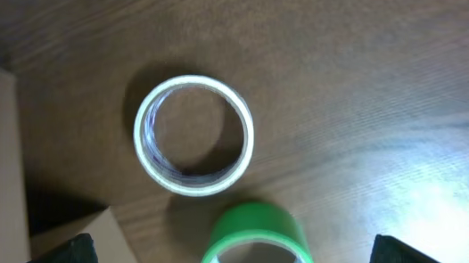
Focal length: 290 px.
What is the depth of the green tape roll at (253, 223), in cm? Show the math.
Physical size: about 7.2 cm
Opposite edges: (207, 253), (308, 253)
Size in the image = 308 - 207 = 101 px
Distance from the camera = focal length * physical size / size in the image = 290 * 7.2 / 101 = 20.7 cm
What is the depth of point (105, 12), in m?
0.222
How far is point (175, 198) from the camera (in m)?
0.253
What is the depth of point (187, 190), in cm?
22.8
